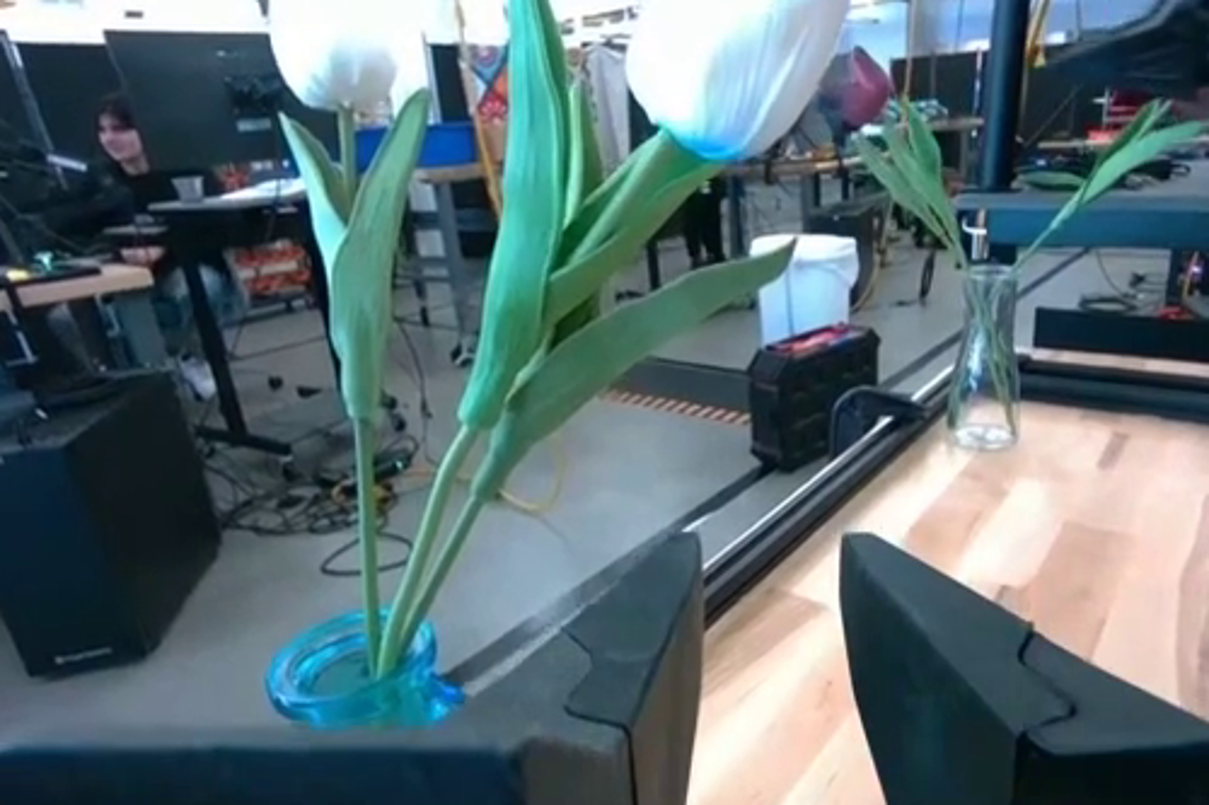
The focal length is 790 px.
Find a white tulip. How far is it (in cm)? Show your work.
Pixel: (339, 22)
Edges: (274, 48), (390, 48)
Size in pixels = 390 − 274 = 116 px
Real size ≈ 3.3 cm
Depth = focal length × real size / size in pixels = 790 × 3.3 / 116 = 22.5 cm
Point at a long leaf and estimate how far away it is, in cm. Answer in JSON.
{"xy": [361, 274], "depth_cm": 22.9}
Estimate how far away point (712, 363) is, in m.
3.795
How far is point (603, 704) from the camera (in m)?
0.061
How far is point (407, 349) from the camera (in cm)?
417.9
